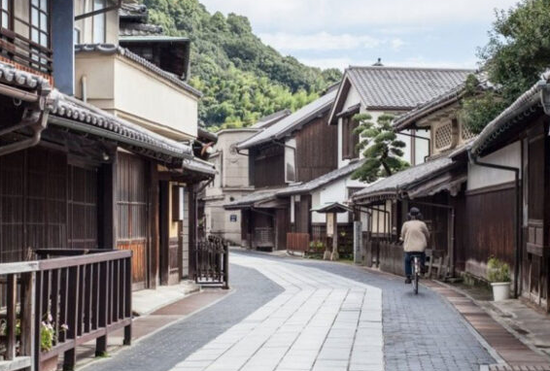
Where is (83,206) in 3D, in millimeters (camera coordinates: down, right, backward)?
(351, -3222, -16077)

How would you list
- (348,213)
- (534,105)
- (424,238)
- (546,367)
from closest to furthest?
1. (546,367)
2. (534,105)
3. (424,238)
4. (348,213)

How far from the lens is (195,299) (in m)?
20.7

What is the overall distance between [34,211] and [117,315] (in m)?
2.19

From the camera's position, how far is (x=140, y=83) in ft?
65.0

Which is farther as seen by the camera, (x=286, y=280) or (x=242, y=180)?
(x=242, y=180)

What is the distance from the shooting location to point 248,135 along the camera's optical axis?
6777cm

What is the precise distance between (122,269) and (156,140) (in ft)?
12.6

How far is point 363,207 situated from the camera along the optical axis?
39.7m

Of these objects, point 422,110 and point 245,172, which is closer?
point 422,110

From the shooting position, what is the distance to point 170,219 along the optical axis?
978 inches

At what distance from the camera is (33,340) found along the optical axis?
952 centimetres

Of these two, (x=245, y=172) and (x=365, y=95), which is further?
(x=245, y=172)

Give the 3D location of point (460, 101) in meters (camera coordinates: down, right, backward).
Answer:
(-2.50, 5.51, -28.34)

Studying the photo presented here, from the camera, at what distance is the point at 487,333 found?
46.3ft

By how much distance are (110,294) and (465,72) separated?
39276 mm

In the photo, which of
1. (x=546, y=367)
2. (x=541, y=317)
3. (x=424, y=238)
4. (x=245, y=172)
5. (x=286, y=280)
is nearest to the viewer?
(x=546, y=367)

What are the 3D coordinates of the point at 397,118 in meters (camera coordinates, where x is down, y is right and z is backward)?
(-2.58, 4.76, -36.90)

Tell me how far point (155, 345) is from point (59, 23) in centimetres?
678

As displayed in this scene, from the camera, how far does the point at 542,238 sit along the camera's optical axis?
16.2 metres

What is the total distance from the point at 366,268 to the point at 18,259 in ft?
78.1

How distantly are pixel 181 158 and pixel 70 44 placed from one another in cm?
297

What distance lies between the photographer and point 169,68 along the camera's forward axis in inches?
1017
